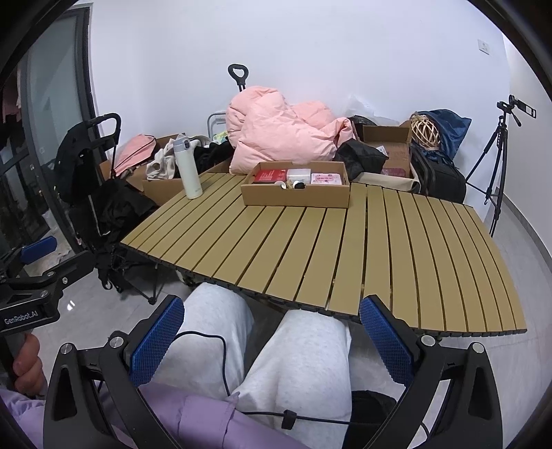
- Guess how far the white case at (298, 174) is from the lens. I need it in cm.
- 69.7 centimeters
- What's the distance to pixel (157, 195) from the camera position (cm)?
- 100.3 centimeters
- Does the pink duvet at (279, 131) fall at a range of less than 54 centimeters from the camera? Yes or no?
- no
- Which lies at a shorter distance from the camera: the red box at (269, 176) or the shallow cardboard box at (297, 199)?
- the shallow cardboard box
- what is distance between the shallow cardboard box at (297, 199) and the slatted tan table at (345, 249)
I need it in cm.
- 21.1 centimeters
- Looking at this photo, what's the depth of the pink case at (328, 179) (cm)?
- 69.2 centimeters
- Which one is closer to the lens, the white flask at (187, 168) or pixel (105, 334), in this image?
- the white flask at (187, 168)
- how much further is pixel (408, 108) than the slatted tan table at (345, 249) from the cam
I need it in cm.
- 38.4 centimeters
